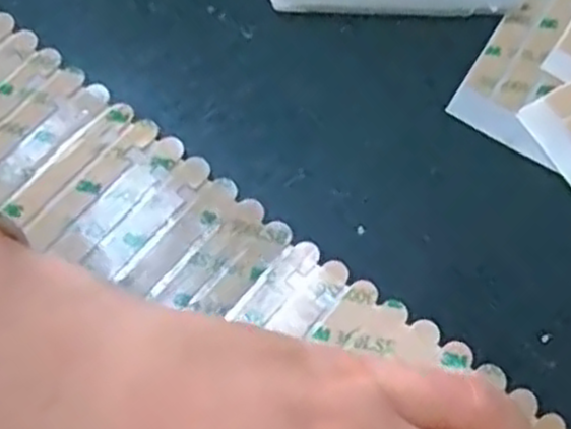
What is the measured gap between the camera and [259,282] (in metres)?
0.232

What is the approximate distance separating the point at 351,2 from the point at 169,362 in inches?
5.86

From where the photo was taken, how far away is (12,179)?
0.794ft

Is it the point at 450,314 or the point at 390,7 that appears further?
the point at 390,7

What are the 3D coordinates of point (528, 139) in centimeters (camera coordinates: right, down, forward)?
(7.8, -2.4, 24.8)

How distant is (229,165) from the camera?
24.3 cm

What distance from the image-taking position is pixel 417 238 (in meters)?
0.235

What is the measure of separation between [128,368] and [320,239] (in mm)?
91

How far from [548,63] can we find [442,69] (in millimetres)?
35

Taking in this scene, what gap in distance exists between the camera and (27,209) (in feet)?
0.776

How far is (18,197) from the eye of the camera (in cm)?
23.9

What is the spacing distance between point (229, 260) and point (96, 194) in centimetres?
4.5

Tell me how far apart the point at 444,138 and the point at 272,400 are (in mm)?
121

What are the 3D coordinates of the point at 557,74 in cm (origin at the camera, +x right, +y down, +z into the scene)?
(8.9, -4.6, 25.6)

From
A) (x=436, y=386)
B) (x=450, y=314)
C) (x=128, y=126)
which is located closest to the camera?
(x=436, y=386)

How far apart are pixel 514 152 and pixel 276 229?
0.080 metres

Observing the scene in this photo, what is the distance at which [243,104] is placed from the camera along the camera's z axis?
0.253 m

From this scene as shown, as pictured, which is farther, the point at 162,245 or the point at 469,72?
the point at 469,72

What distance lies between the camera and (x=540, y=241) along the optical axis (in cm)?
23.5

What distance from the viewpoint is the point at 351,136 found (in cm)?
25.0

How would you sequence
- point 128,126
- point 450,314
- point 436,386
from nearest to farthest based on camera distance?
point 436,386, point 450,314, point 128,126

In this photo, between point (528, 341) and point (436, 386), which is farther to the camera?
point (528, 341)

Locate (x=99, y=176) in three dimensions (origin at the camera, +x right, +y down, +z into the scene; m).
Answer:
(-0.057, -0.012, 0.241)
